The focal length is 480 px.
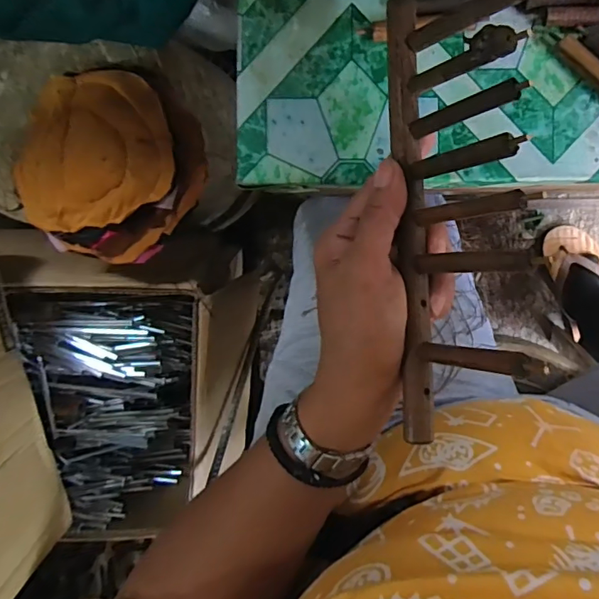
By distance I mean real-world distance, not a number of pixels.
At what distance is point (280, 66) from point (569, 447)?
323 millimetres

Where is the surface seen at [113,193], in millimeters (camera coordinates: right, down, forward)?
(-177, -106, 482)

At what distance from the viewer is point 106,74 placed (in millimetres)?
474

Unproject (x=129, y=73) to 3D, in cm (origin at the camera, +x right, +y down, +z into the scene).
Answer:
(-16.4, -22.3, 47.0)

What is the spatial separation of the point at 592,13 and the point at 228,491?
14.23 inches

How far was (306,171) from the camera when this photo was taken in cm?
30.1

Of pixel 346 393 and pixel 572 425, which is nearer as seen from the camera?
pixel 346 393

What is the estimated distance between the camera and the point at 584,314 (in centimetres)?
81.1

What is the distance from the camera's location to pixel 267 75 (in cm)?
29.9

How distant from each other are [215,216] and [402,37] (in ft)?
1.73

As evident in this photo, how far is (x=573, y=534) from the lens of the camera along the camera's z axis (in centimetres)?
25.9

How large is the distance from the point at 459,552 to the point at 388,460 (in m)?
0.12

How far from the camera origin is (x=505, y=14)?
0.27m

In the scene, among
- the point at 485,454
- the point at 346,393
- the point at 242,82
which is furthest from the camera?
the point at 485,454

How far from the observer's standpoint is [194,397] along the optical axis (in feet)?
1.96

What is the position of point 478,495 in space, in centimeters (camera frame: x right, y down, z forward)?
(10.9, 11.5, 29.6)

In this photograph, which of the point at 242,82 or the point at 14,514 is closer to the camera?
the point at 242,82

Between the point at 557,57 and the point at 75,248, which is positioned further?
the point at 75,248

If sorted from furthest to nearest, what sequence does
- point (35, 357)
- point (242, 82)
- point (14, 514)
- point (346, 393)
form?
point (35, 357), point (14, 514), point (242, 82), point (346, 393)

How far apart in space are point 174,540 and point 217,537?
0.03m

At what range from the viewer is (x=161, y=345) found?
68.4 cm

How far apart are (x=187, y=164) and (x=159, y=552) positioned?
1.056ft

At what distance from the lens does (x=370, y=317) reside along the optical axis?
0.23 metres
